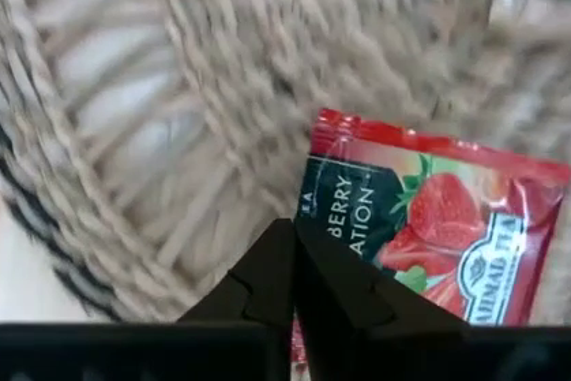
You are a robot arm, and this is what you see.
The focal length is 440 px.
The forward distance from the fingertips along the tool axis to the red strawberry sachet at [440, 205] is 0.8 cm.
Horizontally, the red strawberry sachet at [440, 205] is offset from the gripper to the right.
